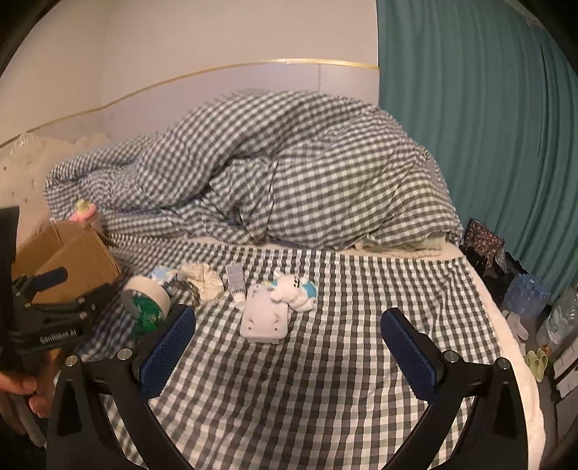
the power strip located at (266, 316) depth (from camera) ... 0.30 m
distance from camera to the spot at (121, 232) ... 0.51 m
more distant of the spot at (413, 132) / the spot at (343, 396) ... The spot at (413, 132)
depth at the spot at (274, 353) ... 0.27 m
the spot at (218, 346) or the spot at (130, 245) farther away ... The spot at (130, 245)
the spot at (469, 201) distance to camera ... 1.24 m
